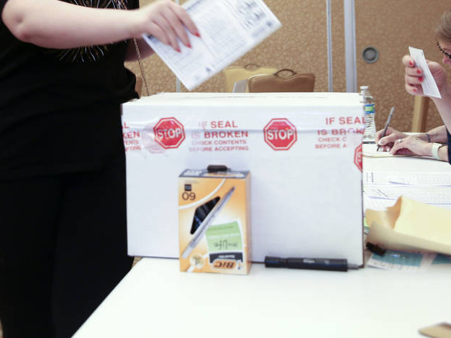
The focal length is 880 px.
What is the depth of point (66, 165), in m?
1.465
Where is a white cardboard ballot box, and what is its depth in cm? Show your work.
Location: (262, 147)
Opposite edges: (126, 153), (360, 180)
Apparent span = √((360 − 126)² + (180 − 153)²) = 236 px
True span ≈ 34.8 cm
Depth = focal length × true span ÷ apparent span = 880 × 34.8 ÷ 236 = 129.8 cm
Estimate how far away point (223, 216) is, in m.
1.271
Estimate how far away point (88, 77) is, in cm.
150.7
